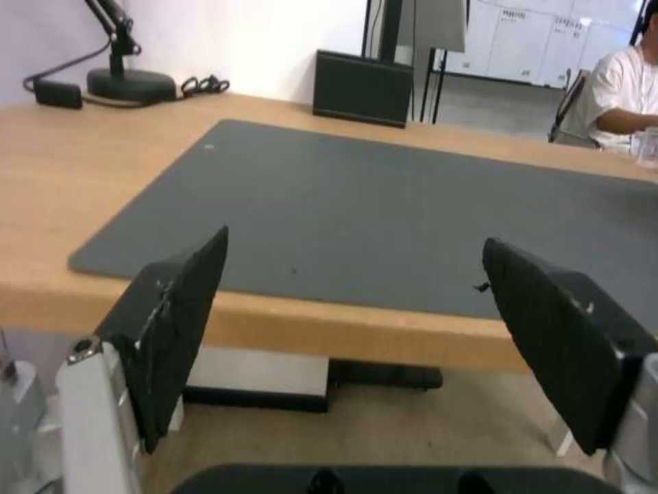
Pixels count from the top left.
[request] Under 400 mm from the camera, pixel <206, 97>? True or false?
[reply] False
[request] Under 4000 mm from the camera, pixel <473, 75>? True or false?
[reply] True
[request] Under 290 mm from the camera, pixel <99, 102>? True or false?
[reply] False
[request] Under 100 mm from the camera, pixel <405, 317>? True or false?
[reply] False
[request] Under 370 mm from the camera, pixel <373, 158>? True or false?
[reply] False
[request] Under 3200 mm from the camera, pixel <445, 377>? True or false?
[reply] True
